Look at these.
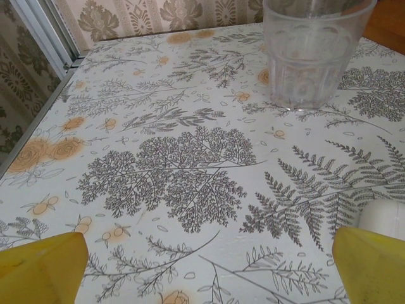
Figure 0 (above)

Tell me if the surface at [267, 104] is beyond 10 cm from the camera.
Yep
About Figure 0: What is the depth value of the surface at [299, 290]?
Around 14.2 cm
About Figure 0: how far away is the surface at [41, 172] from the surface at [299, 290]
Around 23.7 cm
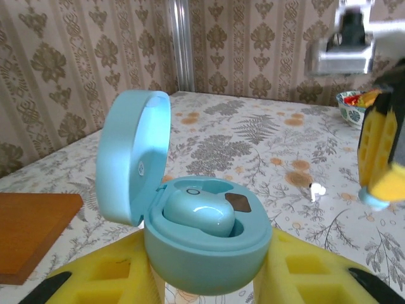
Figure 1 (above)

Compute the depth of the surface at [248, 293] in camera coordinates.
Around 22.1 cm
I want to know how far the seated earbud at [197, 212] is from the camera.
Around 6.7 cm
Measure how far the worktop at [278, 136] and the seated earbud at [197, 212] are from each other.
Around 45.2 cm
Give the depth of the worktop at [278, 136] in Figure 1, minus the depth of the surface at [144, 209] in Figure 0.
29.9 cm
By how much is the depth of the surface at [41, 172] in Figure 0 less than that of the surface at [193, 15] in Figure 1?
50.9 cm
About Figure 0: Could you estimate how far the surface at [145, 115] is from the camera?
Around 26.9 cm
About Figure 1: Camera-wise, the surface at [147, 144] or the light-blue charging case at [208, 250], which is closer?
The light-blue charging case at [208, 250]
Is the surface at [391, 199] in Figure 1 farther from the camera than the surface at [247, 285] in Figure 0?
Yep
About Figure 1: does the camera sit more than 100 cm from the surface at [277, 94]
Nope
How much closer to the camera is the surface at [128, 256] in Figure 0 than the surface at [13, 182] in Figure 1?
23.3 cm
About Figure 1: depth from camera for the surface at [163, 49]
Around 74.4 cm
